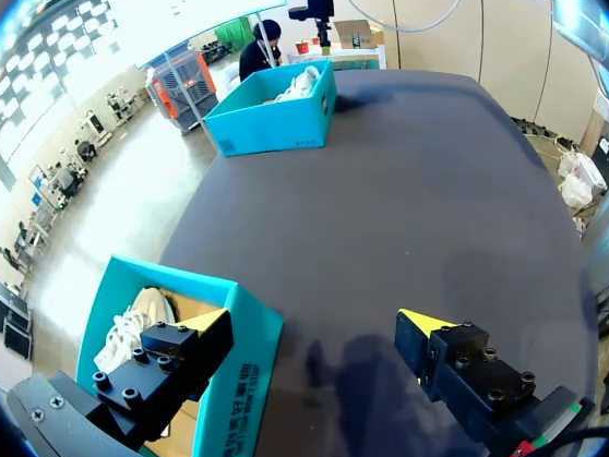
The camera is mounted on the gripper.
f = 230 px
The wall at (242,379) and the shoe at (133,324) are 21.7 centimetres apart.
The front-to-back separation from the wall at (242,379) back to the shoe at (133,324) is 6.1 centimetres.
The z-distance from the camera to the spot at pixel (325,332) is 30.5 centimetres.
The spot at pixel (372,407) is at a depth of 22.5 centimetres.
